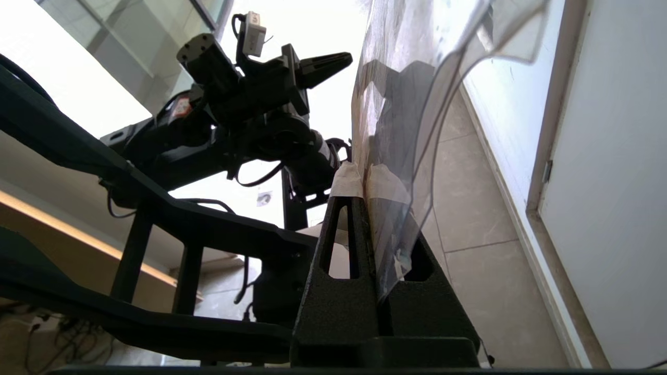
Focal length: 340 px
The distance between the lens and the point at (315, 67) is 45.0cm.
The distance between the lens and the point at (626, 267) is 68.1cm.
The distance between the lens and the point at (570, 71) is 69.7cm.
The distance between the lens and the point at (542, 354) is 109.7cm.
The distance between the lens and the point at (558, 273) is 105.6cm.
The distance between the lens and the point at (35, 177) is 104.5cm.
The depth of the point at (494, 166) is 147.5cm.
